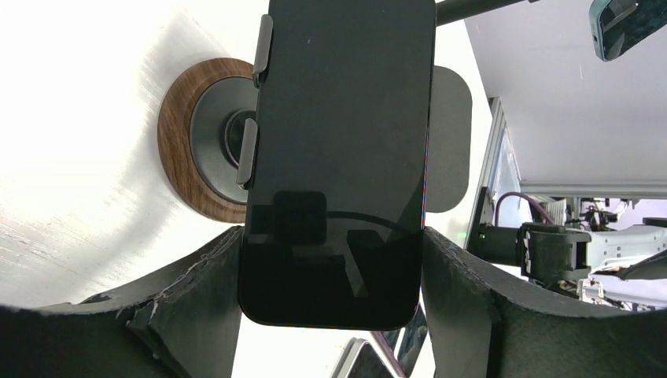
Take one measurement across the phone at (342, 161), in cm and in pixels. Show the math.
True span: about 6.5 cm
Edges: (255, 156), (425, 167)
Span in the image = sqrt((425 - 255)^2 + (167 - 156)^2) = 170 px
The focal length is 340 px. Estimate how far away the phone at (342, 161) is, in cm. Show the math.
Distance from the camera = focal length * true span / span in the image = 340 * 6.5 / 170 = 13.0 cm
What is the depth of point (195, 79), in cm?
17.5
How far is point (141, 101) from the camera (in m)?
0.160
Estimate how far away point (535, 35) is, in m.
0.567
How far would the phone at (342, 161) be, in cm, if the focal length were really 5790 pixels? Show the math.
Distance from the camera = focal length * true span / span in the image = 5790 * 6.5 / 170 = 221.4 cm
